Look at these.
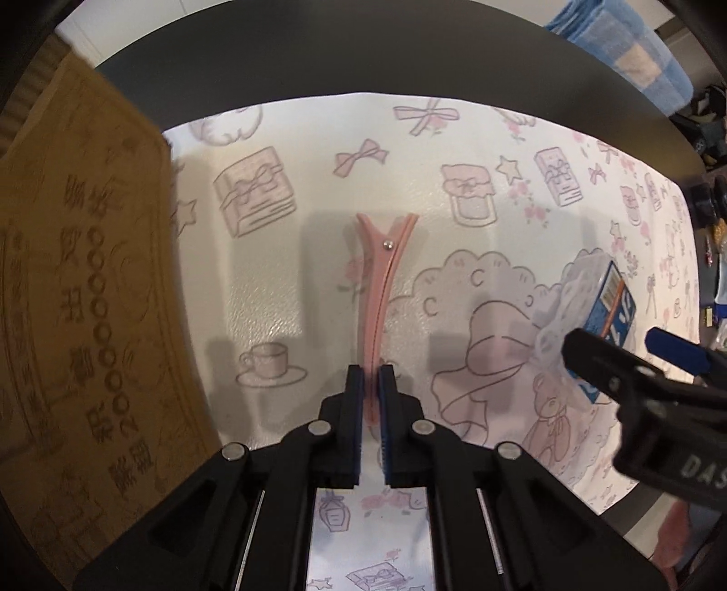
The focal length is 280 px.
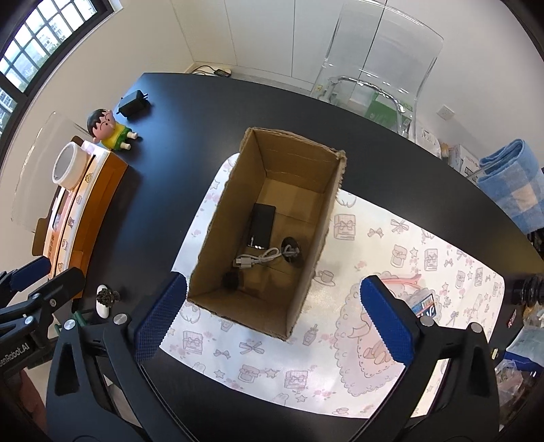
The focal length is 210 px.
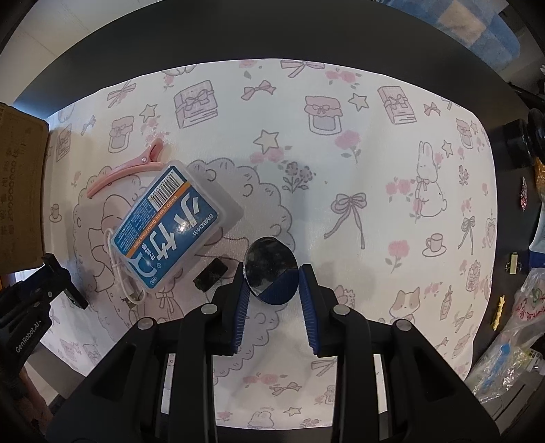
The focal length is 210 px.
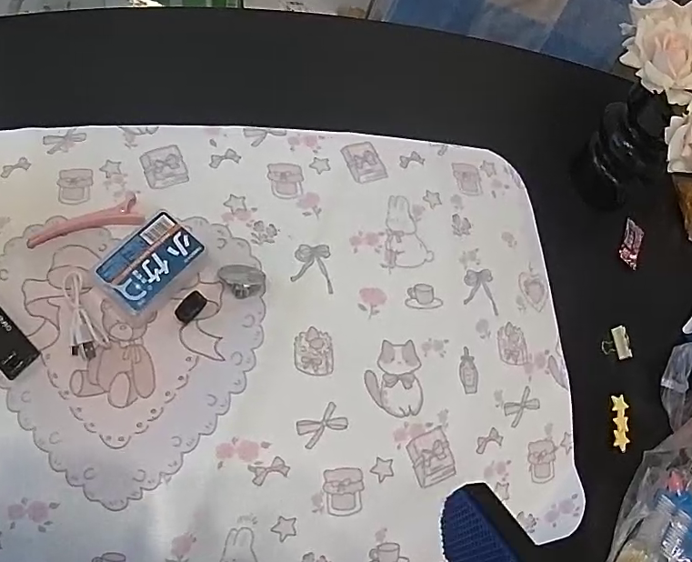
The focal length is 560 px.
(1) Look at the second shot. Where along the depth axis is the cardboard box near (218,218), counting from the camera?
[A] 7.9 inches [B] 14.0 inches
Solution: [A]
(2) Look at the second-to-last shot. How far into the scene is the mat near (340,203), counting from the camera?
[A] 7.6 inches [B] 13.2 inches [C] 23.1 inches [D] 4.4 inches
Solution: [A]
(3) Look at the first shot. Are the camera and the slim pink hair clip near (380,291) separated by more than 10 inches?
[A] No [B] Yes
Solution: [A]
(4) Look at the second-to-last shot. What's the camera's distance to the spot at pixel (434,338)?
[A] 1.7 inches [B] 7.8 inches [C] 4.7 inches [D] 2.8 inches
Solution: [B]
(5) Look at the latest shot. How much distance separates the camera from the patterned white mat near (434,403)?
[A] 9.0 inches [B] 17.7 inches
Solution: [B]
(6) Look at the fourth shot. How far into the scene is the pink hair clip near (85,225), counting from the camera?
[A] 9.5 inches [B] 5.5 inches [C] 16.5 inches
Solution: [C]
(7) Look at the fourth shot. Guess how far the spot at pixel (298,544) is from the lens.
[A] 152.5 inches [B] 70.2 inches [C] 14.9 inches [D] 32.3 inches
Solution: [C]
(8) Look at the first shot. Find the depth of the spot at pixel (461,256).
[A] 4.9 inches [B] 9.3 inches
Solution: [A]
